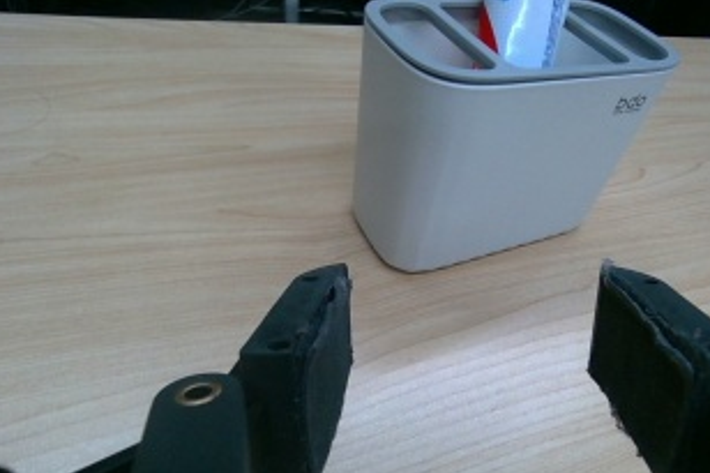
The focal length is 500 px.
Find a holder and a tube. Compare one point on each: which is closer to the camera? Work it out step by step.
Holder: at (501, 137), depth ≈ 21.1 cm
Tube: at (522, 31), depth ≈ 23.3 cm
Compare the depths: 21.1 < 23.3
Closer to the camera: holder
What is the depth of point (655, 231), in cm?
33.5
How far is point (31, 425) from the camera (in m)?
0.183
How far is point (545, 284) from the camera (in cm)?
28.2
